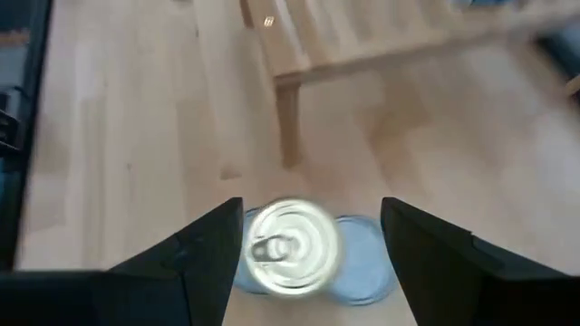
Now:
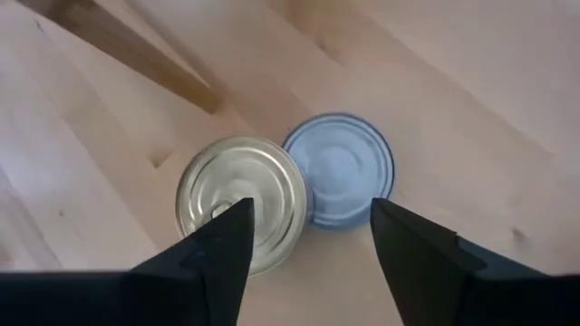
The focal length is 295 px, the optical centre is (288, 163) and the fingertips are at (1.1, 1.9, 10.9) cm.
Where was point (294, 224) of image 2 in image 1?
[320, 280]
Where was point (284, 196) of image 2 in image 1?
[321, 255]
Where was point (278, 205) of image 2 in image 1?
[314, 260]
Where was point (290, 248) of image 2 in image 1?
[306, 293]
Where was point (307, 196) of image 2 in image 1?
[337, 265]
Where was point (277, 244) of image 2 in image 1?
[298, 287]
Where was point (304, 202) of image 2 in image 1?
[334, 267]
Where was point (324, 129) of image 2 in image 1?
[363, 227]
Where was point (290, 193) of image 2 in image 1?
[327, 256]
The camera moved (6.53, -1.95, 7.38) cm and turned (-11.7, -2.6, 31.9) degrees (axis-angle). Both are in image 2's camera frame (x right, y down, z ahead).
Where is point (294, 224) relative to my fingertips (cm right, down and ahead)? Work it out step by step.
In image 1: (320, 280)
Lens distortion: small
With the camera's turn undone = (320, 280) rotated by (11.7, 2.6, -31.9) degrees = (370, 182)
Shift in x = 370 - 294 = 76 px
Pixels from centre = 370 - 288 = 82 px
Depth = (focal length × move right - pixels from centre × move ahead) / shift = (295 × 6.53 - 82 × 7.38) / 76 = (1926.35 - 605.16) / 76 = 1321.19 / 76 = 17.4 cm
Right of the camera = (x - centre x) × depth / focal length = (294 - 288) × 17.4 / 295 = 0.4 cm
Down from the camera = (y - centre y) × depth / focal length = (224 - 163) × 17.4 / 295 = 3.6 cm
From the fingertips = (right, down, depth) - fingertips = (0.4, 3.6, 17.4) - (1.1, 1.9, 10.9) = (-0.7, 1.7, 6.5) cm
Between the fingers? no
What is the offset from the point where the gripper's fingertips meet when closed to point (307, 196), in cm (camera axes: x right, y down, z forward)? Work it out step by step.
In image 1: (337, 265)
Lens distortion: small
With the camera's turn undone = (337, 265) rotated by (11.7, 2.6, -31.9) degrees = (378, 162)
Shift in x = 378 - 307 = 71 px
Pixels from centre = 378 - 288 = 90 px
Depth = (focal length × move right - pixels from centre × move ahead) / shift = (295 × 6.53 - 90 × 7.38) / 71 = (1926.35 - 664.2) / 71 = 1262.15 / 71 = 17.8 cm
Right of the camera = (x - centre x) × depth / focal length = (307 - 288) × 17.8 / 295 = 1.1 cm
Down from the camera = (y - centre y) × depth / focal length = (196 - 163) × 17.8 / 295 = 2.0 cm
From the fingertips = (right, down, depth) - fingertips = (1.1, 2.0, 17.8) - (1.1, 1.9, 10.9) = (0.0, 0.1, 6.9) cm
Between the fingers? no
